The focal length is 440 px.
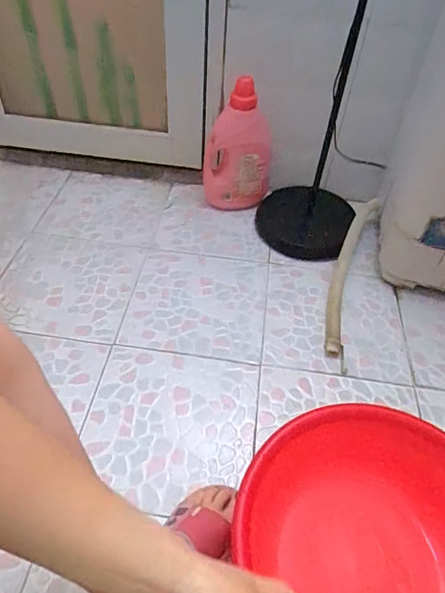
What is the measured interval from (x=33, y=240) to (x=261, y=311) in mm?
563

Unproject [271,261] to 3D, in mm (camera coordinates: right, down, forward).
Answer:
(117, -83, 1046)

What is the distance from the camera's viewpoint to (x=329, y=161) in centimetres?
108.7

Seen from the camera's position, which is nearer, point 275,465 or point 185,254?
point 275,465

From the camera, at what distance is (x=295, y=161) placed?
41.92 inches

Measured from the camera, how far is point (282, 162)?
106.2cm

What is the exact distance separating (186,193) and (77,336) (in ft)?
1.68

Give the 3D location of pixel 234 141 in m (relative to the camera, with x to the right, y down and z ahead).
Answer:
(0.028, -0.358, 1.015)

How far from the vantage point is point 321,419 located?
62.5cm

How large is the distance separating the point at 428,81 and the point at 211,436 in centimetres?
85.8

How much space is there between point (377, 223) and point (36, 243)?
820 mm

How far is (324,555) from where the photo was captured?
1.972 feet

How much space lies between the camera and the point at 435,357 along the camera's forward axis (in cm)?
87.5

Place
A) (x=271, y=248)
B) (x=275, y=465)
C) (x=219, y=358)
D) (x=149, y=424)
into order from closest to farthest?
(x=275, y=465) → (x=149, y=424) → (x=219, y=358) → (x=271, y=248)

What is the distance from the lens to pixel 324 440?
0.63 meters

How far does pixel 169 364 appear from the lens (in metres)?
0.85

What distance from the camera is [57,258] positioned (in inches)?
39.89

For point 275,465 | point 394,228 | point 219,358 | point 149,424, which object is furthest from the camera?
point 394,228

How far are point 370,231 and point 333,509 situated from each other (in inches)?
26.24

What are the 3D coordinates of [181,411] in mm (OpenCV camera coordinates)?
(-73, 204, 780)

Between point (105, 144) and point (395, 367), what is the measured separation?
878 millimetres

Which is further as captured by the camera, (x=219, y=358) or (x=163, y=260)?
(x=163, y=260)

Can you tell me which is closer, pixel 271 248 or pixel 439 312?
pixel 439 312
